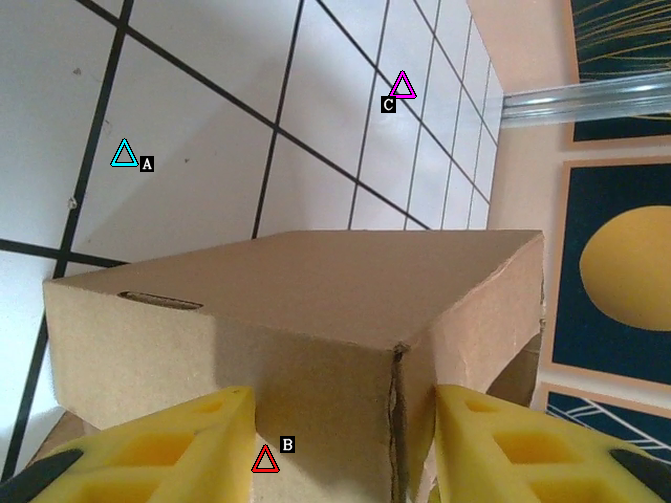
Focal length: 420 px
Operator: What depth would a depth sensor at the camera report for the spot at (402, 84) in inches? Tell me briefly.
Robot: Estimated at 15.4in.
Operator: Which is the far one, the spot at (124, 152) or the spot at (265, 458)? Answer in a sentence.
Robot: The spot at (124, 152) is further.
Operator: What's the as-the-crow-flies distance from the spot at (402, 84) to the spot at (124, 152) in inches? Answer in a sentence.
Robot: That's roughly 11.3in.
